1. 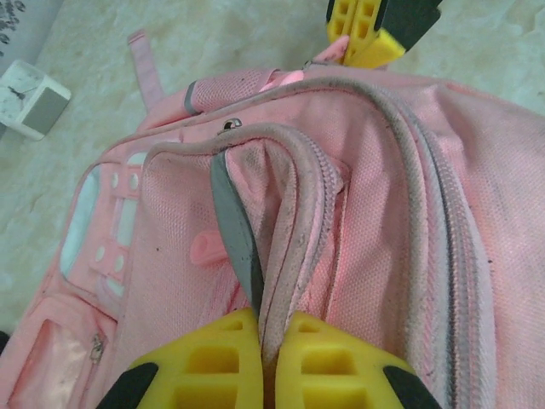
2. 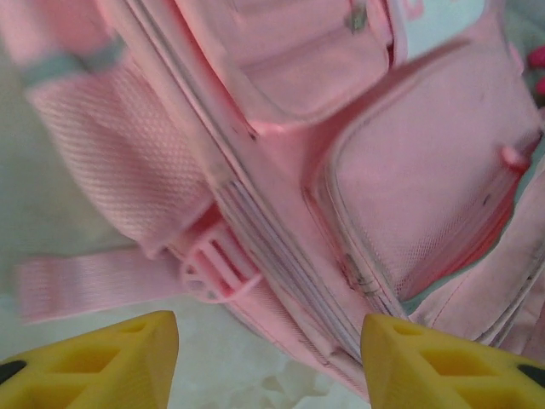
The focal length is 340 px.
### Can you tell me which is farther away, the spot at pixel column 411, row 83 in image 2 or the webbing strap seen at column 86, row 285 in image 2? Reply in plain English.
The spot at pixel column 411, row 83 in image 2 is further.

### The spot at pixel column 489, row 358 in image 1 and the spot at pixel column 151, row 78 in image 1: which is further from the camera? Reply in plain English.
It's the spot at pixel column 151, row 78 in image 1.

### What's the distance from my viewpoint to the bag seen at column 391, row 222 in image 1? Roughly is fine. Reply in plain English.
That's 93mm.

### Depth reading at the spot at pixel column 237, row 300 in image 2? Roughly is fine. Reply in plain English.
It's roughly 160mm from the lens.

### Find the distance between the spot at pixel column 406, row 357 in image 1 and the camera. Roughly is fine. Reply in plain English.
Approximately 78mm.

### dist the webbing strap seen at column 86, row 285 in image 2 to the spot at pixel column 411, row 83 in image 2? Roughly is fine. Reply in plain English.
Close to 212mm.

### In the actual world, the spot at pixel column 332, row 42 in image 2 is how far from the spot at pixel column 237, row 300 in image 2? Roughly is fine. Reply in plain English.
Just about 135mm.

